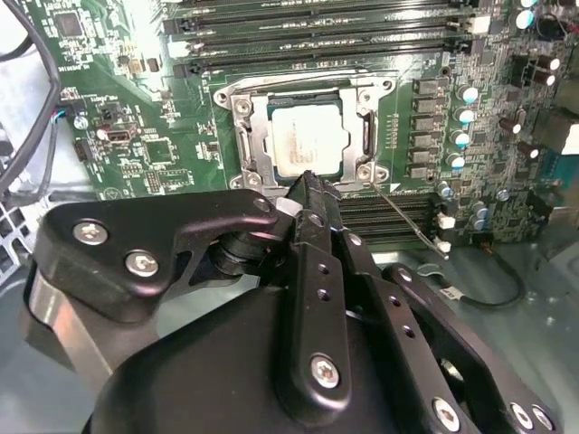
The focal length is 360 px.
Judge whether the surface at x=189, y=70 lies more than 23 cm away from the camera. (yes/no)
no
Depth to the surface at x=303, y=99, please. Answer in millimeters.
203 mm
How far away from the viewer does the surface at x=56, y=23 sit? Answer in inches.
7.3 in
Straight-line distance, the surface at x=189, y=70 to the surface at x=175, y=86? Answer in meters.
0.023 m
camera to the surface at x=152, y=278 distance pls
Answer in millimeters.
68 mm
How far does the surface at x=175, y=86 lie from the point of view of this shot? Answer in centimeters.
20.3 cm
